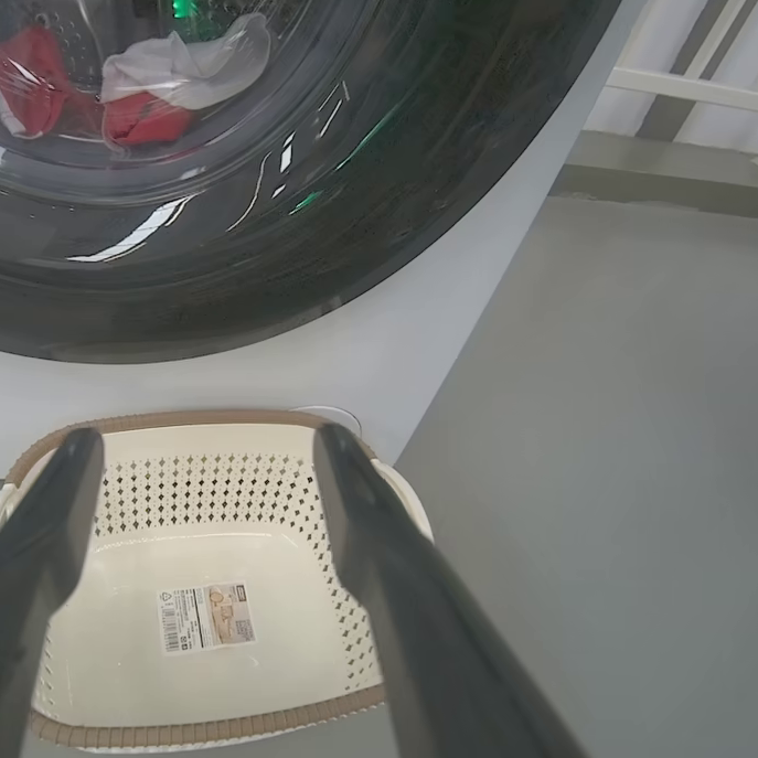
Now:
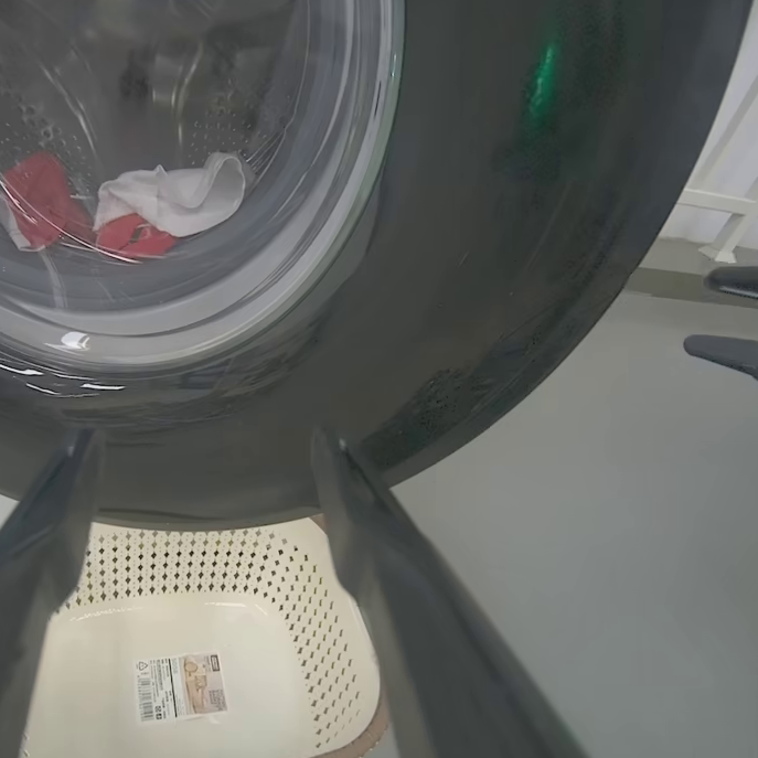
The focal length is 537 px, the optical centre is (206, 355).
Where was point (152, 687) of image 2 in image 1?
[177, 618]
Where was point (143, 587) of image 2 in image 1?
[165, 517]
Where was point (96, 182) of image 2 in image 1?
[99, 59]
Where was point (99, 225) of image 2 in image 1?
[105, 105]
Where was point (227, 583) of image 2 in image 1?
[252, 512]
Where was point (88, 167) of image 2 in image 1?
[89, 41]
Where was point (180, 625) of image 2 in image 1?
[204, 554]
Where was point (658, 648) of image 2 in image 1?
[703, 576]
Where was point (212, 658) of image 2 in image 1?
[238, 588]
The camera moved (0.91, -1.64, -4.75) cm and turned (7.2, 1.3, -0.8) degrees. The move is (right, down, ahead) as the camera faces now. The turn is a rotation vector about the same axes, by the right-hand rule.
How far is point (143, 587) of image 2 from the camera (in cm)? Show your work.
Match in image 1: (165, 517)
Lens distortion: small
Without the rotation = (165, 517) rotated by (-7.2, -1.3, 0.8) degrees = (148, 594)
Parallax in y = 594 - 587 = 7 px, too small to triangulate
Depth ~ 52.5 cm
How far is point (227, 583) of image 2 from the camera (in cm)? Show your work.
Match in image 1: (252, 512)
Lens distortion: small
Without the rotation = (252, 512) rotated by (-7.2, -1.3, 0.8) degrees = (239, 589)
Parallax in x = 239 - 227 = 12 px
Pixels from centre = 239 - 206 = 33 px
Depth = (focal length * move right - pixels from centre * move ahead) / parallax = (537 * 0.91 - 33 * (-4.75)) / 12 = (488.67 - (-156.75)) / 12 = 645.42 / 12 = 53.8 cm
